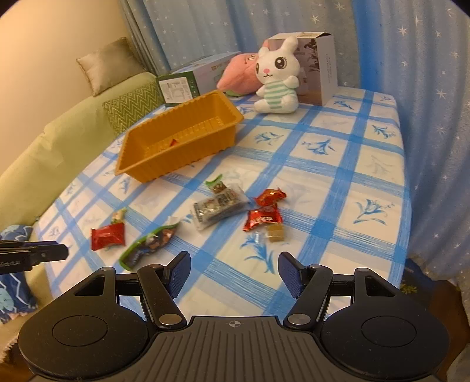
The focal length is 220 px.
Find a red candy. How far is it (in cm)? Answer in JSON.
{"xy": [270, 197], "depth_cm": 30.9}
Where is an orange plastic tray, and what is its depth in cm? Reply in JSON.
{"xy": [203, 124], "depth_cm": 54.5}
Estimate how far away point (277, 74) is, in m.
0.424
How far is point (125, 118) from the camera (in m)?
1.232
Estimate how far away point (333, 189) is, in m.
0.307
